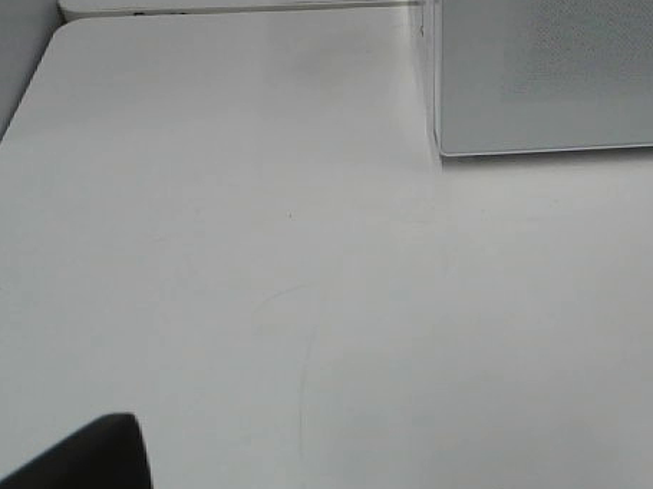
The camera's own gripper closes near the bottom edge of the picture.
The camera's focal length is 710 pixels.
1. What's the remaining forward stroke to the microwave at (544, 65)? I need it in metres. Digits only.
0.406
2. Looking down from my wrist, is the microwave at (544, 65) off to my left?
no
